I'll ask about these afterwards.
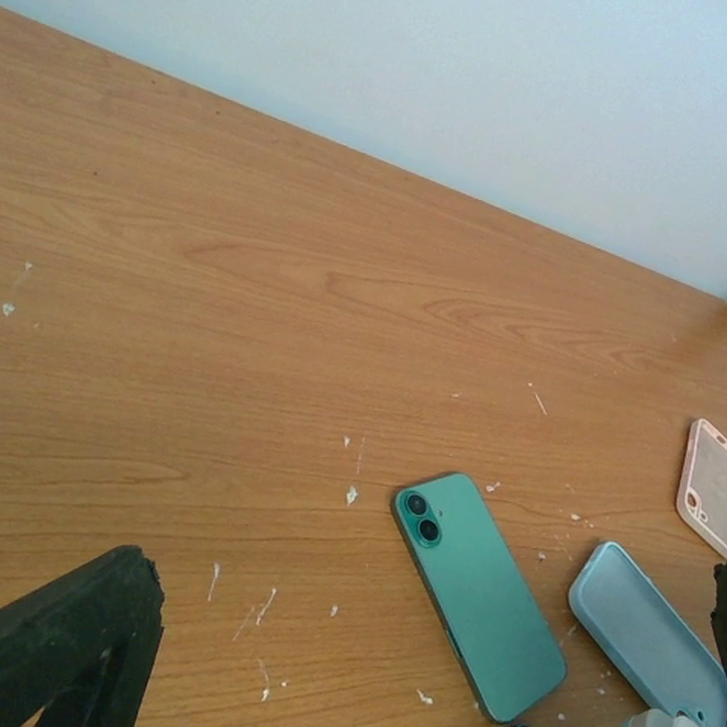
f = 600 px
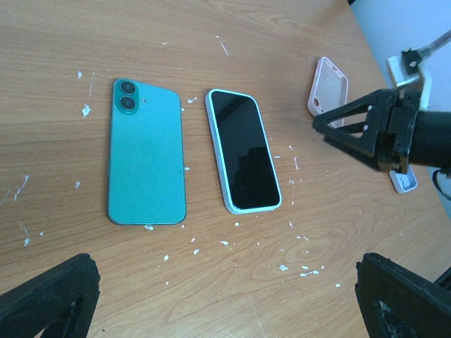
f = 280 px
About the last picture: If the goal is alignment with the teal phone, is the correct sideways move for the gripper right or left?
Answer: left
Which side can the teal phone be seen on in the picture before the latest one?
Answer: right
